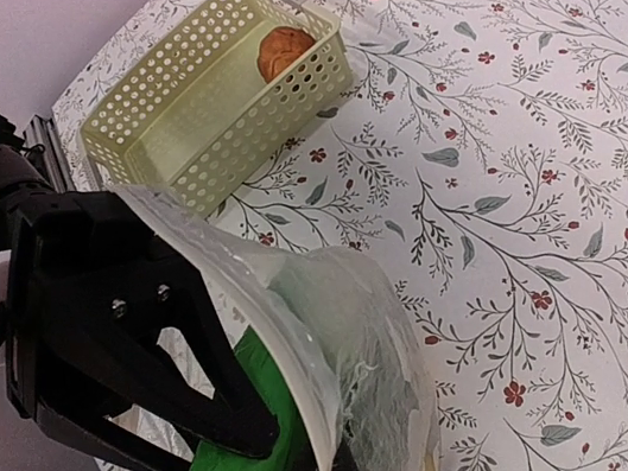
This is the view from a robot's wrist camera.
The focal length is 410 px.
camera depth of the spot at [63, 91] (cm): 71.1
proximity winner the reddish-brown toy vs the spot at [621, 273]: spot at [621, 273]
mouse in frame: no
